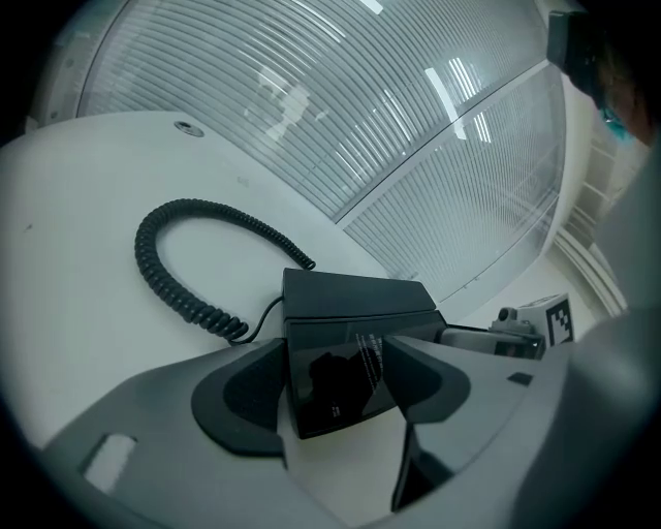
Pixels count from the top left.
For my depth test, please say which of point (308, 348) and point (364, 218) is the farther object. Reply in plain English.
I'd go with point (364, 218).
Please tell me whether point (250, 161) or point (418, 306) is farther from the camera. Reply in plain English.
I'd go with point (250, 161).
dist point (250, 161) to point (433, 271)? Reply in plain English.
Close to 92.6 cm.
